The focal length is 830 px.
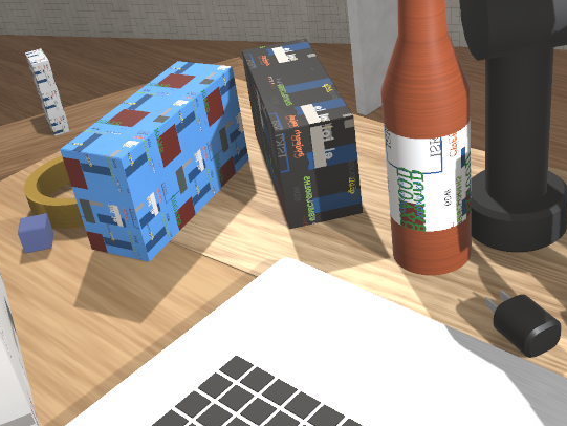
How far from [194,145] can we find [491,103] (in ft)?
0.83

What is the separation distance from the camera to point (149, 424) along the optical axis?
1.669 ft

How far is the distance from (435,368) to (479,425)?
0.169 feet

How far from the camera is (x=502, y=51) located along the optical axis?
0.54 metres

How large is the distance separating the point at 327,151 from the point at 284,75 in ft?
0.34

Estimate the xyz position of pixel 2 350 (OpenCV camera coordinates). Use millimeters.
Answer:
(-163, 80, 490)

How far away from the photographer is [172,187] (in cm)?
68.2

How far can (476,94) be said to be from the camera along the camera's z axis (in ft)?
9.04

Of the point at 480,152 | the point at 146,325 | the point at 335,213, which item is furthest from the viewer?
the point at 480,152

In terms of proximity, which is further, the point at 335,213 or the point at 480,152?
the point at 480,152

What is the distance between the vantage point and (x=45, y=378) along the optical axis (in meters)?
0.58

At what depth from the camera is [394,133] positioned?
557 mm

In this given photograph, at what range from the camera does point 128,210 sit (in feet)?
2.12

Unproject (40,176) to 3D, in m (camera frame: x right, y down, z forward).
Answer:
(-0.221, -0.033, 0.765)

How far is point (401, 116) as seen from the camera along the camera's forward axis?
544mm

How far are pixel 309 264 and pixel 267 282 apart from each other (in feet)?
0.15
